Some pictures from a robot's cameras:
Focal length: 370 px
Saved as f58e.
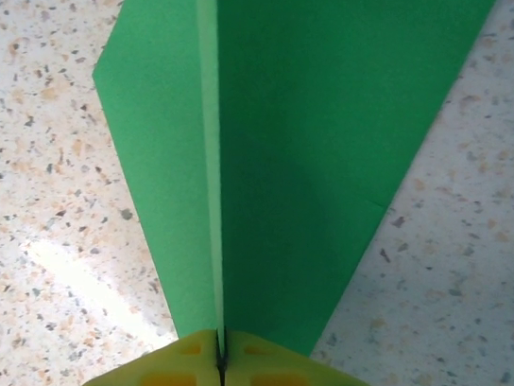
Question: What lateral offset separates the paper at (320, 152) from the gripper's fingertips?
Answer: 2.7 centimetres right

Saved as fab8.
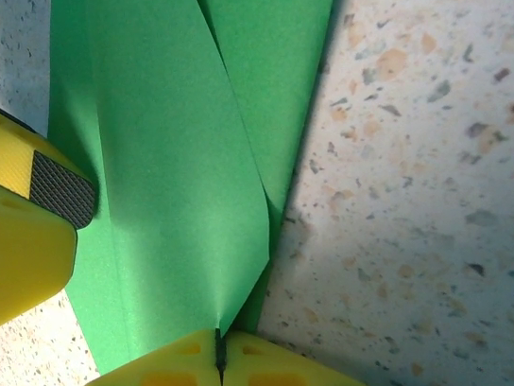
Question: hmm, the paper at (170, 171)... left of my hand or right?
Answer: left

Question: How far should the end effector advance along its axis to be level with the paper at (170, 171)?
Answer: roughly 1.8 centimetres

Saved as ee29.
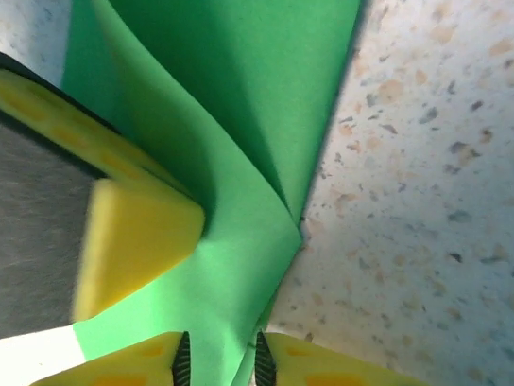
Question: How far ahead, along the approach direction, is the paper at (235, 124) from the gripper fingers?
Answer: roughly 2.8 centimetres

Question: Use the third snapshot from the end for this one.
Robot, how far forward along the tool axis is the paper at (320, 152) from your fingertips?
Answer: roughly 3.3 centimetres

